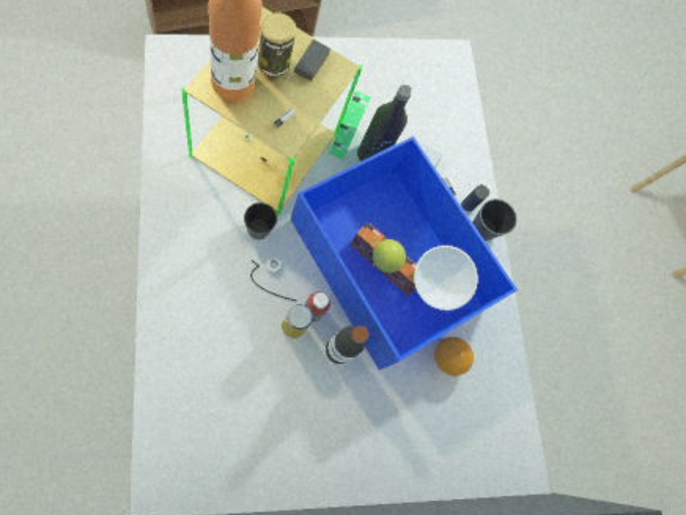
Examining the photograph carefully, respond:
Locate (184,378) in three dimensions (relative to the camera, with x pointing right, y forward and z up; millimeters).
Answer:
(-341, 1313, -257)

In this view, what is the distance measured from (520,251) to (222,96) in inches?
66.58

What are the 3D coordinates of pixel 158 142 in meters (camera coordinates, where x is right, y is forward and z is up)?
(-0.451, 1.446, 0.282)

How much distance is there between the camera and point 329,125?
154.5 cm

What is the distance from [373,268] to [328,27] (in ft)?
5.325

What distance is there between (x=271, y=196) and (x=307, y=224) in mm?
161

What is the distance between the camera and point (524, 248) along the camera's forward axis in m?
2.558

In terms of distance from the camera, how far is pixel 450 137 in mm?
1598

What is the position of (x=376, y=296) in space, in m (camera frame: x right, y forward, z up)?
(0.074, 1.441, -0.087)

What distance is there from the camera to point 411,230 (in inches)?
59.16

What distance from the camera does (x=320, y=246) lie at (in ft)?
4.400

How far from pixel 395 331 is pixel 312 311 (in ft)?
0.718

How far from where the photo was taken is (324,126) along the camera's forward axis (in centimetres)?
153.1

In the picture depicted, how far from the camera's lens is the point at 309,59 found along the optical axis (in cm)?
121.2

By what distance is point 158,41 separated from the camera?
1.521 meters

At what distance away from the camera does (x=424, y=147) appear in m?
1.546

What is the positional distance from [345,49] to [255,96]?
519 mm
